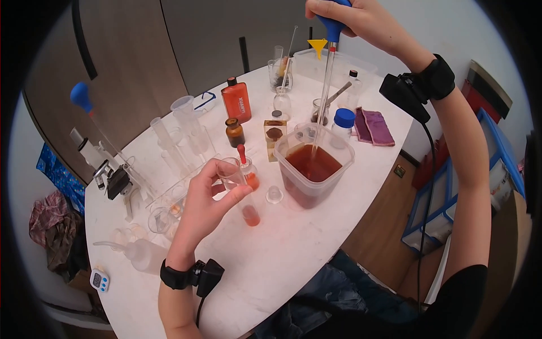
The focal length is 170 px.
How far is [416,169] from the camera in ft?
4.077

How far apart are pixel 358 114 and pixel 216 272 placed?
59.7 centimetres

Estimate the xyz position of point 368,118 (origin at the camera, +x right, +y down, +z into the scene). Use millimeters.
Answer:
(323, -189, 501)

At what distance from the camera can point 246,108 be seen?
504 millimetres

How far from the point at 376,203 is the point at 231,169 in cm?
139.8

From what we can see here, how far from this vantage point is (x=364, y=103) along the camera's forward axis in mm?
643

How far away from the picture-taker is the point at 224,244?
1.052 feet

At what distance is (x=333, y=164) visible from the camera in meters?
0.323

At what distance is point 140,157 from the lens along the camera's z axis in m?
0.500

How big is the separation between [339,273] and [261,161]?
0.391 meters

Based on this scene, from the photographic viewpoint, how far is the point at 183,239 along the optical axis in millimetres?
183

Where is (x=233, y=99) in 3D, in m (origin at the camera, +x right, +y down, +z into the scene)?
(-0.112, -0.212, 0.457)

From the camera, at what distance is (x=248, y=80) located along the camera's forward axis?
798 millimetres

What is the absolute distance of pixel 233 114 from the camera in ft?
1.609

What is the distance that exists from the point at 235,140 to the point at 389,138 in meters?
0.469

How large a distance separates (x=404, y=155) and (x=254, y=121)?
62.20 inches

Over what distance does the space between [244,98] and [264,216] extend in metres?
0.340

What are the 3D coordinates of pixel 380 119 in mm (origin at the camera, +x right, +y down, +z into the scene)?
(373, -190, 497)
